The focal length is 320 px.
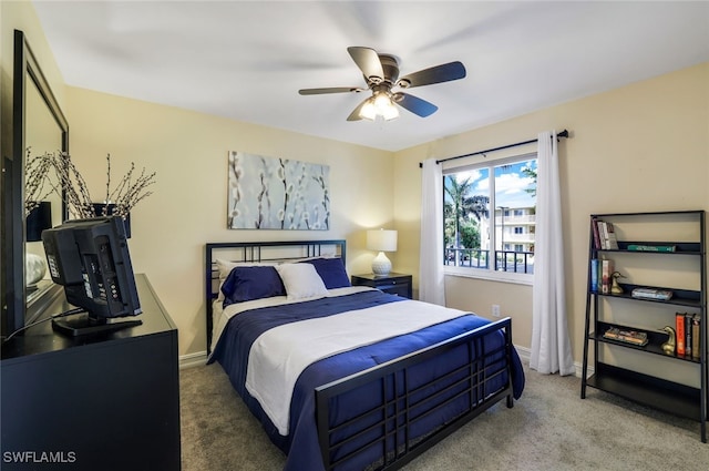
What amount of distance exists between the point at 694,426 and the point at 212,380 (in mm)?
3593

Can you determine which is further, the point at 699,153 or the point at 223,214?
the point at 223,214

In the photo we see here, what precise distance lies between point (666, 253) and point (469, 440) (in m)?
1.92

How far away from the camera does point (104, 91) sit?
2.76m

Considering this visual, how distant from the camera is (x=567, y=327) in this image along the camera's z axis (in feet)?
9.71

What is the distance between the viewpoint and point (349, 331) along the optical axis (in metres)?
2.09

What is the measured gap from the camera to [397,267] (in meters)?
4.77

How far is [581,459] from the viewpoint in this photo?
1847 mm

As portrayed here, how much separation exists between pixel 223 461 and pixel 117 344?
4.04ft

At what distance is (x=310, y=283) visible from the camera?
313 centimetres

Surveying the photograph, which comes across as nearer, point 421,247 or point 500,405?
point 500,405

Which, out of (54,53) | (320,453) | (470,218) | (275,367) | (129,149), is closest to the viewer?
(320,453)

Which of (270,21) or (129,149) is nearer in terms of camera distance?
(270,21)

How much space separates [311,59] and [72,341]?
2.07 meters

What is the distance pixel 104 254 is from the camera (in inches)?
43.9

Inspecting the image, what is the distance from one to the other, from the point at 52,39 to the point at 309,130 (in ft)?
7.29

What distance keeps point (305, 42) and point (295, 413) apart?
2.16 metres

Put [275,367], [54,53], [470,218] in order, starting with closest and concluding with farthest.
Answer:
[275,367] → [54,53] → [470,218]

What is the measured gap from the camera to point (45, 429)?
0.92m

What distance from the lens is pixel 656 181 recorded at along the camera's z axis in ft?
8.24

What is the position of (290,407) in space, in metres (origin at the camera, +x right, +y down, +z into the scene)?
(-0.32, 0.86, 1.61)

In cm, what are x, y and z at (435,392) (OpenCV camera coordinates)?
(48, 92, 187)

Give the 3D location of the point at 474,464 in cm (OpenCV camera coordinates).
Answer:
(67, 129, 180)
